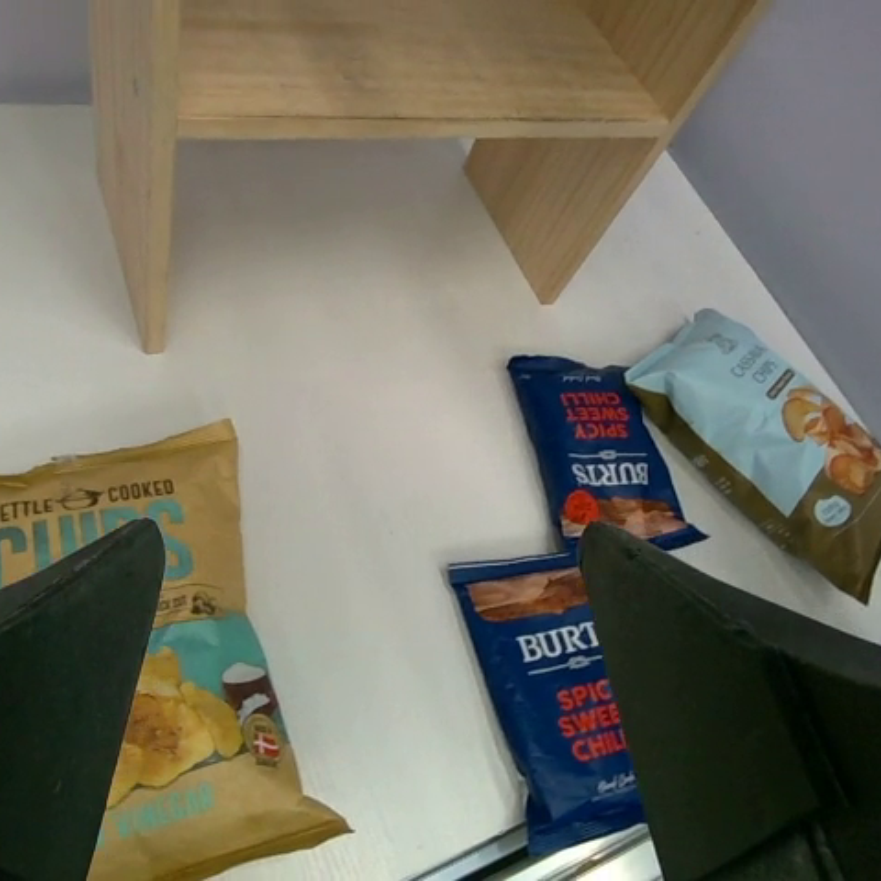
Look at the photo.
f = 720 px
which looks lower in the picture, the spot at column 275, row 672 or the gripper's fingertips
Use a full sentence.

In the picture, the spot at column 275, row 672 appears lower than the gripper's fingertips.

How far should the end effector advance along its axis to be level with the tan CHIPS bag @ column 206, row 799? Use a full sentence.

Measured along the approach axis, the fingertips are short of the tan CHIPS bag @ column 206, row 799 by 0.6 inches.

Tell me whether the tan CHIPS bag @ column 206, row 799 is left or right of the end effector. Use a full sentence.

From the hand's current position, the tan CHIPS bag @ column 206, row 799 is to the left.

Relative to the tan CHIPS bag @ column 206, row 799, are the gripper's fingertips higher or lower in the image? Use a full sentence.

The gripper's fingertips are higher in the image.

